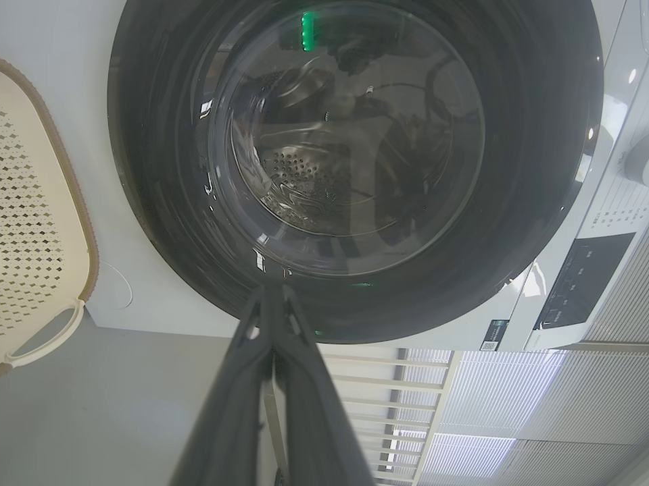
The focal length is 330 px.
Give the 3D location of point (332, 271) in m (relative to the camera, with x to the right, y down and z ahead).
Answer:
(0.010, 0.037, 0.441)

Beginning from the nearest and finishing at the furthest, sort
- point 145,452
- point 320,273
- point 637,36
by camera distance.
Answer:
point 637,36, point 320,273, point 145,452

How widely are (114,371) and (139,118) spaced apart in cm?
53.6

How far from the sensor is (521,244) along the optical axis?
1.162 feet

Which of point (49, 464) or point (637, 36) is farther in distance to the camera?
point (49, 464)

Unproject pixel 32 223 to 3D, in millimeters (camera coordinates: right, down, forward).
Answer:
(-369, -24, 371)

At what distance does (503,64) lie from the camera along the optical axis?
0.293 m

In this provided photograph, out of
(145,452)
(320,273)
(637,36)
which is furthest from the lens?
(145,452)

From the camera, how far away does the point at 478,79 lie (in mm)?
318

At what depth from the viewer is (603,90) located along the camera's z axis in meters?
0.295

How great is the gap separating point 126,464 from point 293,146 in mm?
743

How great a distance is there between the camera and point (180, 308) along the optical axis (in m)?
0.489

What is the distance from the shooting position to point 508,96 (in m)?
0.302

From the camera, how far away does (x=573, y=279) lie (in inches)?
17.35

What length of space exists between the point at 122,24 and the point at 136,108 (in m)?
0.073

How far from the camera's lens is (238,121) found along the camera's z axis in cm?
35.9

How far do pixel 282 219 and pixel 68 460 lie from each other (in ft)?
1.791

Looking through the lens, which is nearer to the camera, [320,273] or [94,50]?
[94,50]

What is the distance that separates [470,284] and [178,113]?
0.365 meters

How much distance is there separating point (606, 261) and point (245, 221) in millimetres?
442

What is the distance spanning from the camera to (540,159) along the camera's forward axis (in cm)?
30.9

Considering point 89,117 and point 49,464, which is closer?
point 89,117

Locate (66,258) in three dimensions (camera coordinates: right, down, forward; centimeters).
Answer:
(-33.4, 2.2, 38.9)
